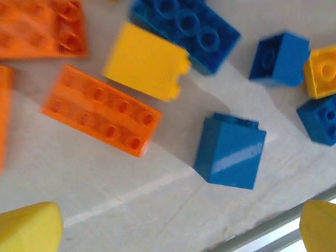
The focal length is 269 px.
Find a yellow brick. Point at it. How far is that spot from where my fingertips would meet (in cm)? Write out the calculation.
Where the fingertips would meet: at (180, 215), depth ≈ 9.3 cm
Yellow brick: at (145, 61), depth ≈ 14.8 cm
Forward = object depth - fingertip depth = 14.8 - 9.3 = 5.5 cm
Right of the fingertips ≈ -1.9 cm
Down from the fingertips ≈ -6.4 cm
Total distance = √(forward² + right² + down²) = √(5.5² + (-1.9)² + (-6.4)²) = 8.6 cm
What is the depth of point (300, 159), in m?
0.21
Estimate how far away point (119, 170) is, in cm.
18.1
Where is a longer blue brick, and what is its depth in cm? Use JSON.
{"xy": [186, 22], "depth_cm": 16.2}
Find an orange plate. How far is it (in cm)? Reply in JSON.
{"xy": [102, 110], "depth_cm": 15.5}
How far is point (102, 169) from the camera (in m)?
0.18
